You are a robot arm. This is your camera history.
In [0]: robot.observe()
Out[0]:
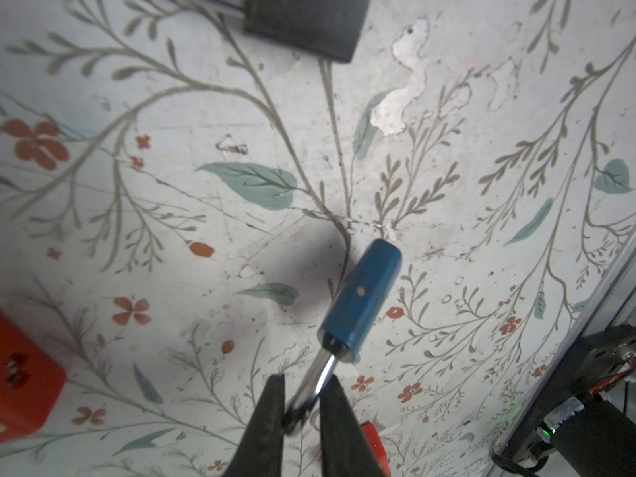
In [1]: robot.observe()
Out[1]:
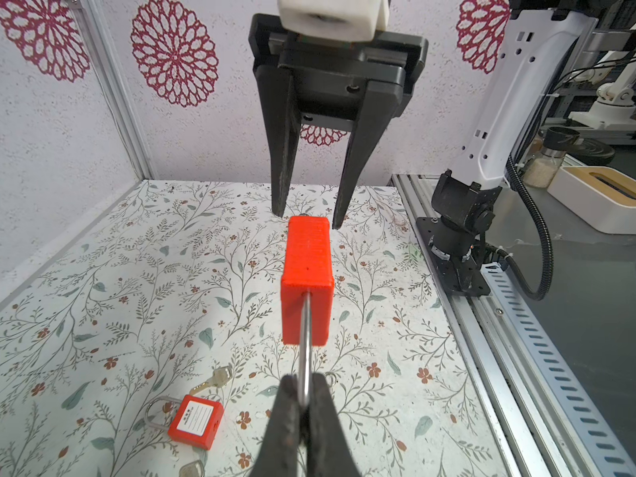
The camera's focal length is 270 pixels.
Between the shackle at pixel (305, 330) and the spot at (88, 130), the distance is 787 mm.
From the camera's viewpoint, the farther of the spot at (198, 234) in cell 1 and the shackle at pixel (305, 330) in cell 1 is the spot at (198, 234) in cell 1.
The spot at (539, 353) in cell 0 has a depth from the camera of 220 mm.
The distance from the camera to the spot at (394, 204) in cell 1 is 655 mm.
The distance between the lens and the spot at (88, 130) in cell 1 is 599 mm.
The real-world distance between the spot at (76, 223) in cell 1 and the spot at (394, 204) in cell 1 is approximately 734 mm.
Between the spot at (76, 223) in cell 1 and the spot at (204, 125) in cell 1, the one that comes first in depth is the spot at (76, 223) in cell 1.
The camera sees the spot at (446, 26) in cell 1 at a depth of 585 mm.
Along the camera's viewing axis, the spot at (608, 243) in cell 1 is 566 mm out.
